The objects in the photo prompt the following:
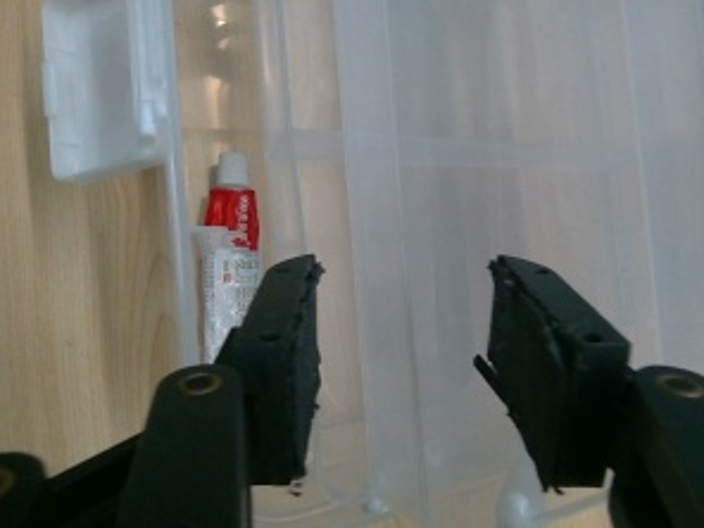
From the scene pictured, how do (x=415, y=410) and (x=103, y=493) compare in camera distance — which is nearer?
(x=103, y=493)

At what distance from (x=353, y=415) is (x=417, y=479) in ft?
0.166

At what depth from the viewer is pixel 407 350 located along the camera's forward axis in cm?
28.0

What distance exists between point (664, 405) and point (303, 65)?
0.268 m

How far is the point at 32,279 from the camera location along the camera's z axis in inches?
8.70

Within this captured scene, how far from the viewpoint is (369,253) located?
28.0 centimetres

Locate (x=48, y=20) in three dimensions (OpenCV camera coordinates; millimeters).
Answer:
(-109, -88, 186)

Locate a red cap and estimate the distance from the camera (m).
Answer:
[234, 215], 0.239 m

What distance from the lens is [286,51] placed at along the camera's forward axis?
0.284 meters

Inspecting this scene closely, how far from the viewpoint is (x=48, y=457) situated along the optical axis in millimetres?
217

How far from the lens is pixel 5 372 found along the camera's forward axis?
0.213m

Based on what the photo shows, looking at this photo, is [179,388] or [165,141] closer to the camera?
[179,388]

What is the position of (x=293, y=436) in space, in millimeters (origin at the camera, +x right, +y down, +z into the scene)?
(-9, 26, 78)

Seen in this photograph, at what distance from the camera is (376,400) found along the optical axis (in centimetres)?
28.2

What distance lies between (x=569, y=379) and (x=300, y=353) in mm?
40

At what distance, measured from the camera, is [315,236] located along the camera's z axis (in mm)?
280

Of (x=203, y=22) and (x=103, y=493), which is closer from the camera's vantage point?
(x=103, y=493)

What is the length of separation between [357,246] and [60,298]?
0.143 meters
